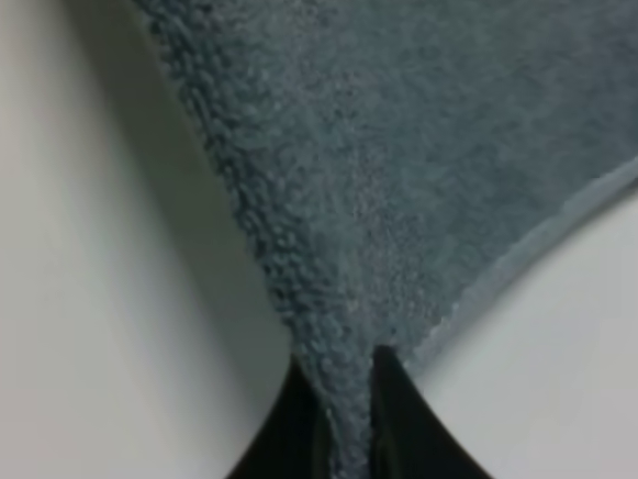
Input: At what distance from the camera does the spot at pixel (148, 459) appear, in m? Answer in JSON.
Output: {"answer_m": 0.208}
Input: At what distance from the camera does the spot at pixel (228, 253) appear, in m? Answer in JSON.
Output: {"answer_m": 0.207}
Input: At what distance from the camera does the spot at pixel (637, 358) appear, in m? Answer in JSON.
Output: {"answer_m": 0.249}
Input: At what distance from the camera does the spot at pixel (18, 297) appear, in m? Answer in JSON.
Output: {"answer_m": 0.196}
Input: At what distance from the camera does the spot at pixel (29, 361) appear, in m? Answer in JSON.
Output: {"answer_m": 0.198}
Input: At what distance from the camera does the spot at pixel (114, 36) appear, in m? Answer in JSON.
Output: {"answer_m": 0.195}
